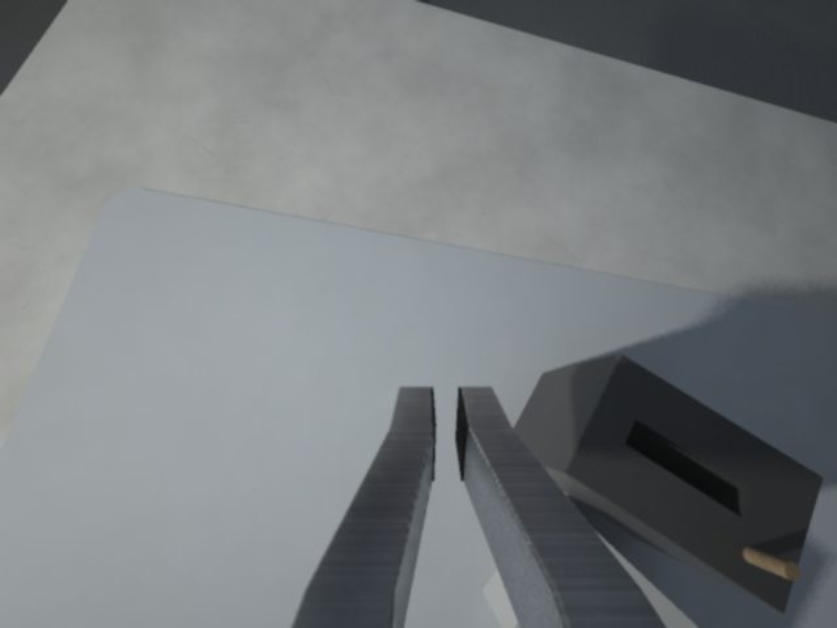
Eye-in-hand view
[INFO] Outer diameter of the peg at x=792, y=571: 0.5 cm
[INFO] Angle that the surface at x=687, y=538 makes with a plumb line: 90 deg
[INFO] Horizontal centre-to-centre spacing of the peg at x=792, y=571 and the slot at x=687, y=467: 3.1 cm
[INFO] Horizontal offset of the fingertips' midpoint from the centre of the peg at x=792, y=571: 10.8 cm
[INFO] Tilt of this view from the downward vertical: 15 deg
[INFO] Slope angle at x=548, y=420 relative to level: 90 deg
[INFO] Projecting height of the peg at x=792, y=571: 1.3 cm
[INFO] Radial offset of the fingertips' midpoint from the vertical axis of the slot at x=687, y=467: 8.4 cm
